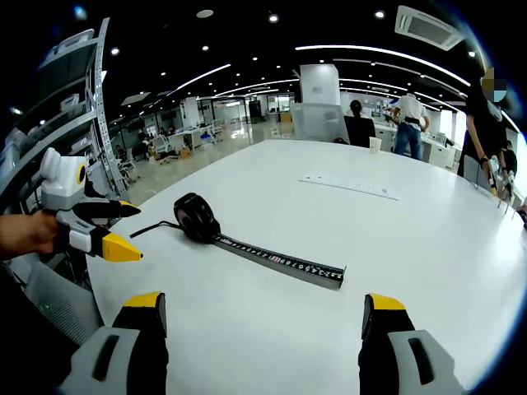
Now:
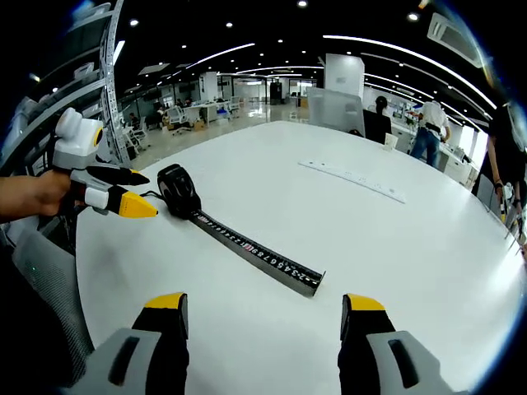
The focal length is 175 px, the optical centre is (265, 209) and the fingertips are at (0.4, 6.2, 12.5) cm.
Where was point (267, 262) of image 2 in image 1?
[295, 268]
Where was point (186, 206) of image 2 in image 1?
[206, 231]
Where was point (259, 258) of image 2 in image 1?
[288, 266]
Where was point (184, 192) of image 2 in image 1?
[205, 218]
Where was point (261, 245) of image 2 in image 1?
[287, 255]
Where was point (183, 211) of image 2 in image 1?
[204, 237]
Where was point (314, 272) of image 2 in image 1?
[336, 268]
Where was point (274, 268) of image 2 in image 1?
[303, 272]
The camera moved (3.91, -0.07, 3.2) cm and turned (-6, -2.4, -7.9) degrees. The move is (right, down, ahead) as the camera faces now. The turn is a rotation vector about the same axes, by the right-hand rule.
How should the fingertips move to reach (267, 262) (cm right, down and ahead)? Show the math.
Match in image 1: (295, 268)
Lens distortion: small
Without the rotation = (295, 268) rotated by (6, 2.4, 7.9) degrees = (295, 253)
Disparity in x = 295 - 267 = 28 px
Pixels from centre = 295 - 265 = 30 px
Depth = (focal length * move right - pixels from centre * move ahead) / disparity = (175 * 3.91 - 30 * 3.2) / 28 = (684.25 - 96) / 28 = 588.25 / 28 = 21.0 cm
Right of the camera ≈ 0.2 cm
Down from the camera ≈ 6.6 cm
Offset = (right, down, depth) - fingertips = (0.2, 6.6, 21.0) - (0.4, 6.2, 12.5) = (-0.2, 0.4, 8.5) cm
Would the fingertips close on that exact spot? no
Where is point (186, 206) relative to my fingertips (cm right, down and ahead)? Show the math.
Match in image 1: (206, 231)
Lens distortion: too large to triangulate
Estimated depth ≈ 27.1 cm
Right of the camera ≈ -13.2 cm
Down from the camera ≈ -0.6 cm
Offset = (right, down, depth) - fingertips = (-13.2, -0.6, 27.1) - (0.4, 6.2, 12.5) = (-13.6, -6.8, 14.6) cm
Would the fingertips close on that exact spot? no
